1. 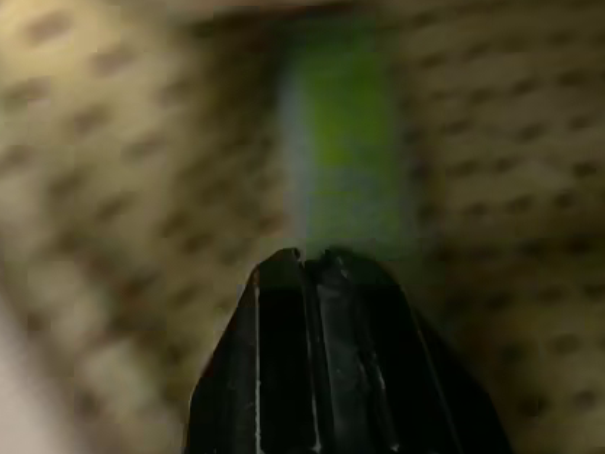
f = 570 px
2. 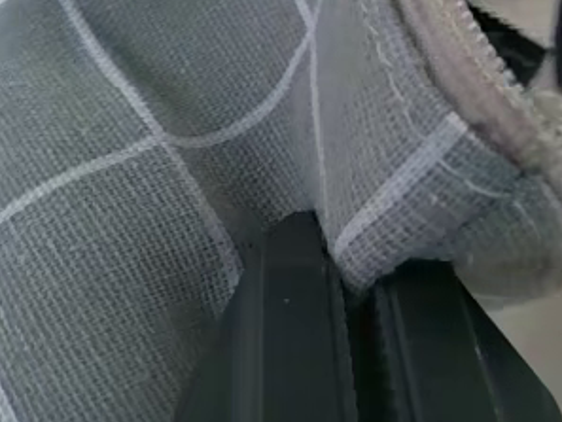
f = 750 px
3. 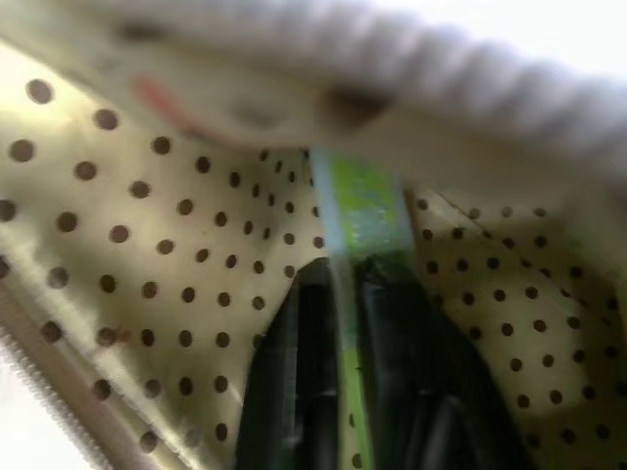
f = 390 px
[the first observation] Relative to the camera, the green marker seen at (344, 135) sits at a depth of 0.105 m.
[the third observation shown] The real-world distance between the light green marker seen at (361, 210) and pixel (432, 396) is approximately 0.042 m.
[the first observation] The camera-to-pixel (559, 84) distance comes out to 0.128 m.
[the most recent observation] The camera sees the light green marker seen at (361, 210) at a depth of 0.089 m.
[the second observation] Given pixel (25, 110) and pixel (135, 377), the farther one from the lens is pixel (25, 110).
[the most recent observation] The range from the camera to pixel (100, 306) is 0.077 m.
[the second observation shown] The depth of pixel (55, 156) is 0.104 m.
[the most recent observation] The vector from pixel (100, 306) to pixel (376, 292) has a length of 0.055 m.
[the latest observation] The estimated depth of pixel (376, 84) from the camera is 0.057 m.
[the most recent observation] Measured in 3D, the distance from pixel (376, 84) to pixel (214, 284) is 0.057 m.
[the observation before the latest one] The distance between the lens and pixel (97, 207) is 0.098 m.
